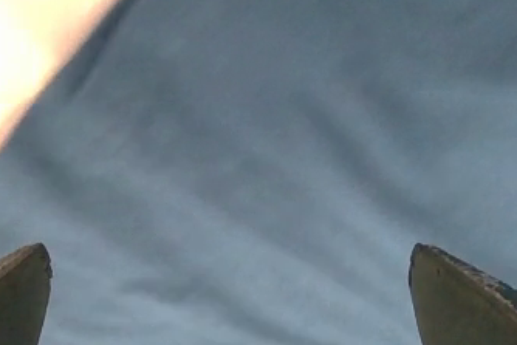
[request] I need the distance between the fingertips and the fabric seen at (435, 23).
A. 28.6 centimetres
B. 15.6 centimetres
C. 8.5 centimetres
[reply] C
